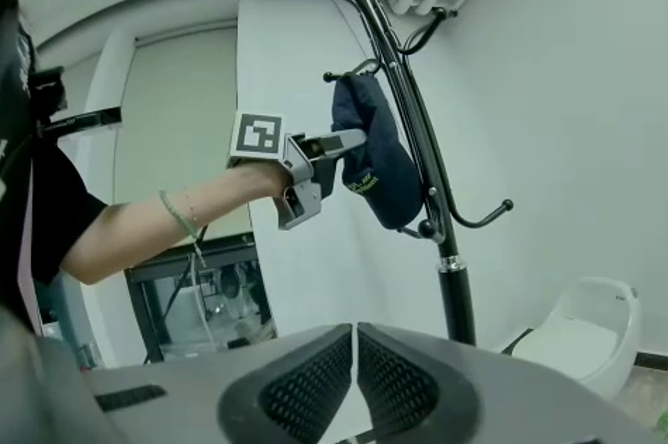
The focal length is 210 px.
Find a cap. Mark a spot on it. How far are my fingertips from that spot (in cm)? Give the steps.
Where the fingertips would meet: at (339, 321), depth ≈ 10.7 cm
Cap: at (377, 163), depth ≈ 32.3 cm
Forward = object depth − fingertip depth = 32.3 − 10.7 = 21.6 cm
Right of the fingertips ≈ 4.6 cm
Down from the fingertips ≈ -14.4 cm
Total distance = √(forward² + right² + down²) = √(21.6² + 4.6² + (-14.4)²) = 26.4 cm
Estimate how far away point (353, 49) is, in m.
1.009
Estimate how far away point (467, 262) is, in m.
1.052
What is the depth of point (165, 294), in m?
0.968
